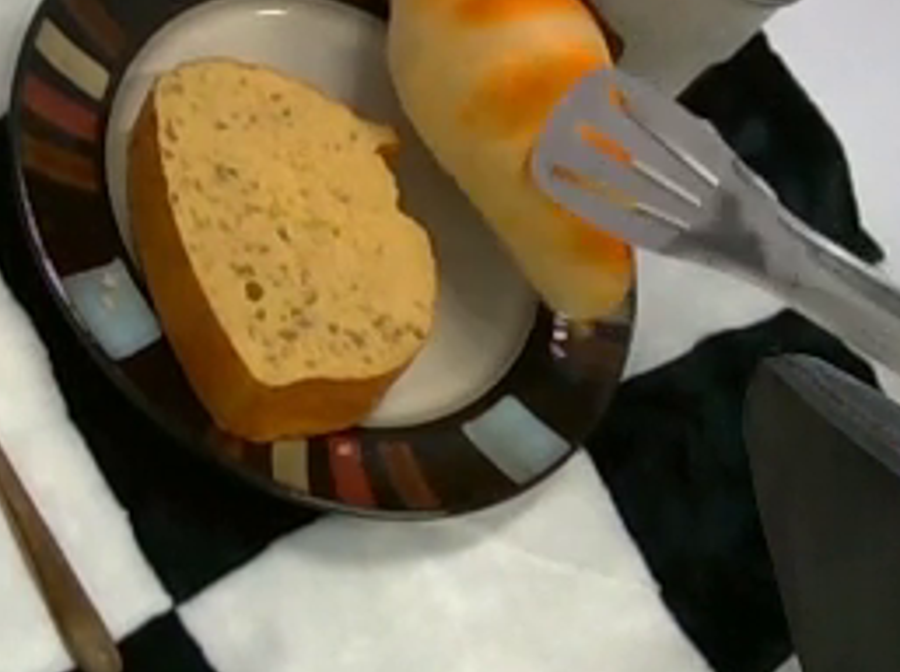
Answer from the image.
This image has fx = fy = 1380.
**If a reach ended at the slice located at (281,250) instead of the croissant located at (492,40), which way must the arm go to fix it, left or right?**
right

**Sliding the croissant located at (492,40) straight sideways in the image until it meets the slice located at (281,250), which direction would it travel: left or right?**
left

